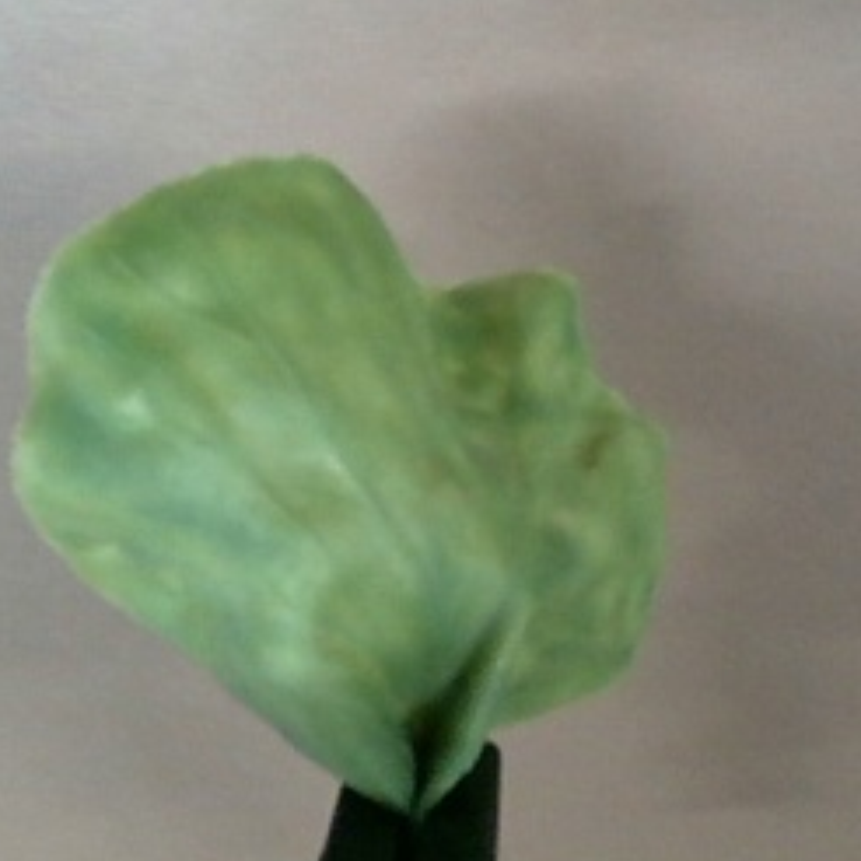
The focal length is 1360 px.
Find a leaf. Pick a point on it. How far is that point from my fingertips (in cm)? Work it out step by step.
Where the fingertips would meet: at (423, 860), depth ≈ 16.4 cm
Leaf: at (369, 488), depth ≈ 13.6 cm
Ahead = object depth - fingertip depth = 13.6 - 16.4 = -2.8 cm
Right of the fingertips ≈ -0.4 cm
Down from the fingertips ≈ -4.8 cm
Total distance = √(ahead² + right² + down²) = √((-2.8)² + (-0.4)² + (-4.8)²) = 5.6 cm
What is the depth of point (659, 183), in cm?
23.6
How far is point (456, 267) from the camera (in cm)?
24.1
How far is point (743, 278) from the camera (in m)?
0.24
